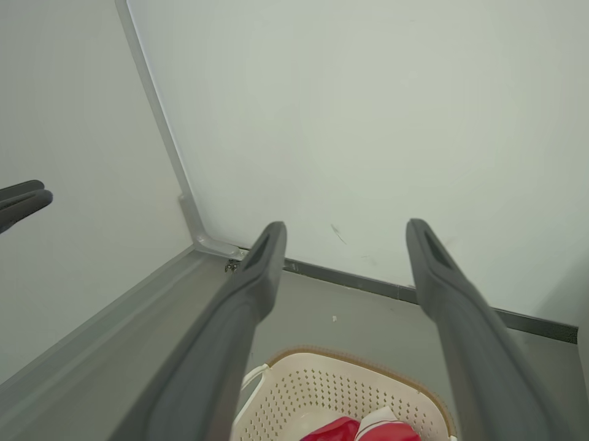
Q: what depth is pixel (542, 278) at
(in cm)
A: 51.5 cm
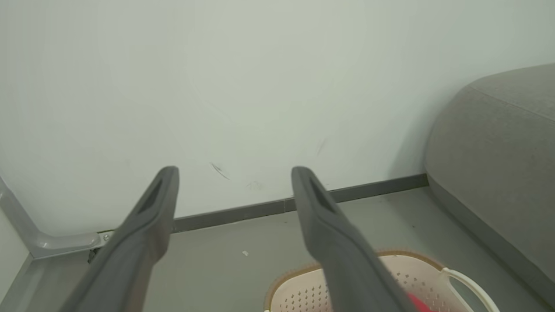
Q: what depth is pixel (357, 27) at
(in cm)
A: 57.6 cm
